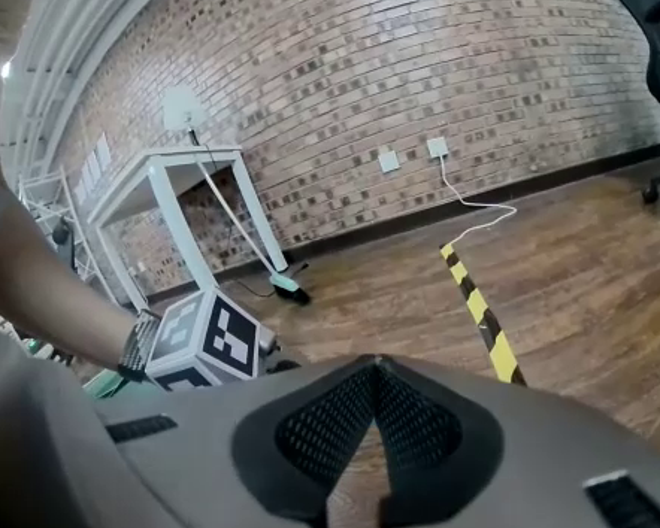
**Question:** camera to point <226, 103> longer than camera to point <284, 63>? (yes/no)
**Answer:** yes

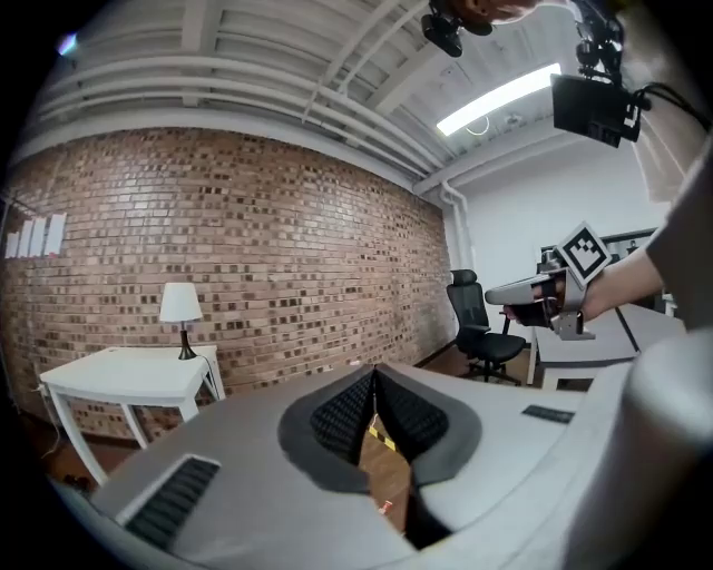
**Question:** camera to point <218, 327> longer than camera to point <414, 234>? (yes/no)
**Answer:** no

